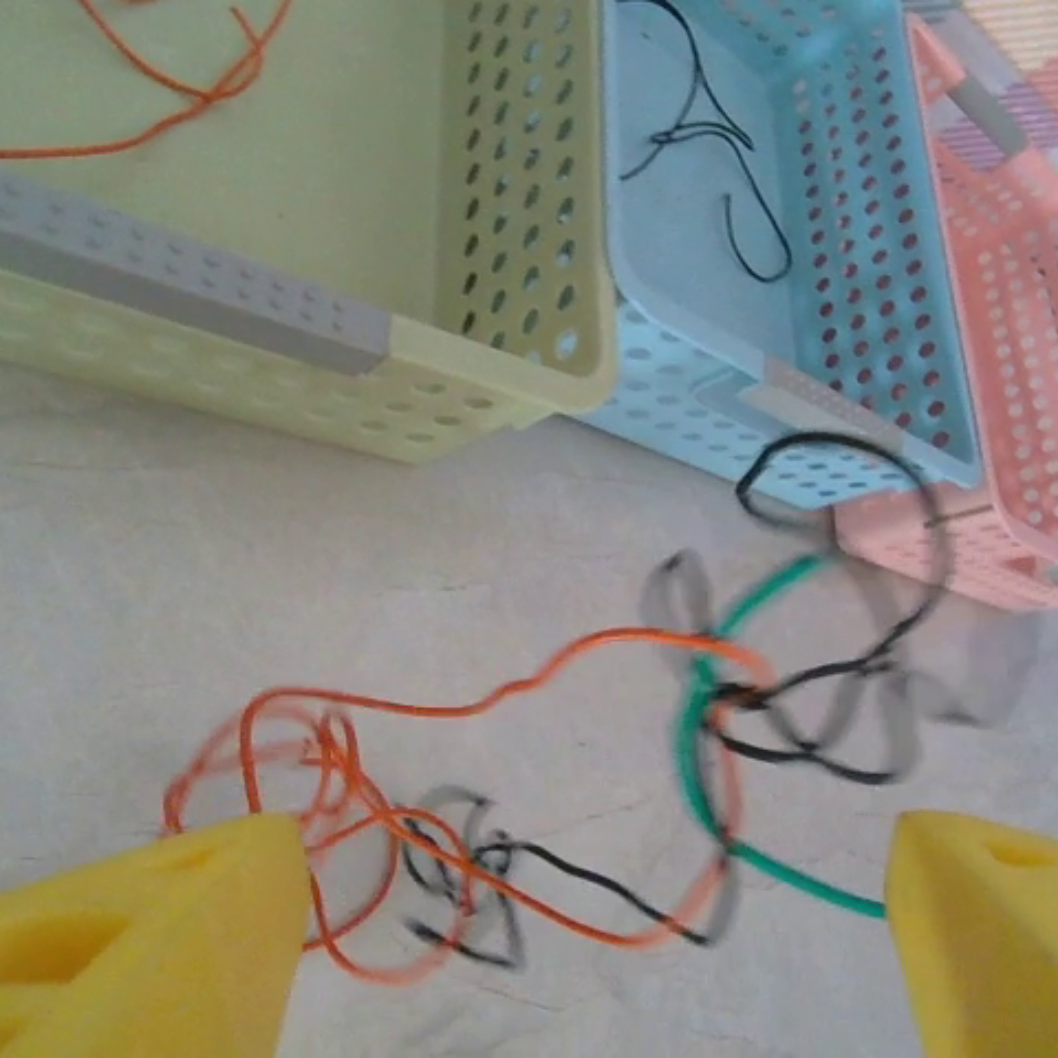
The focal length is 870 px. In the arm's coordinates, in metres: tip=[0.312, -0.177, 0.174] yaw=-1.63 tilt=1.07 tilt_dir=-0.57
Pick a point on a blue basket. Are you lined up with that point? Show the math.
Blue basket: pixel (737, 362)
Where the gripper would land if lowered vertically: (150, 887)
Error right in the picture ≈ 0.110 m
Error up in the picture ≈ 0.144 m
Picture right, in the arm's axes = (cos(yaw), sin(yaw)) = (cos(-1.63), sin(-1.63)) = (-0.059, -0.998)
Picture up, in the arm's axes = (-sin(yaw), cos(yaw)) = (0.998, -0.059)
Move = error right · picture right + error up · picture up = 0.110 · (-0.059, -0.998) + 0.144 · (0.998, -0.059) = (0.137, -0.118) m
New position = tip + move = (0.312, -0.177) + (0.137, -0.118) = (0.449, -0.295) m
Length of the move = √(0.137² + (-0.118)²) = 0.181 m
Lined up (within 0.02 m)? 0.181 ≥ 0.02, so no
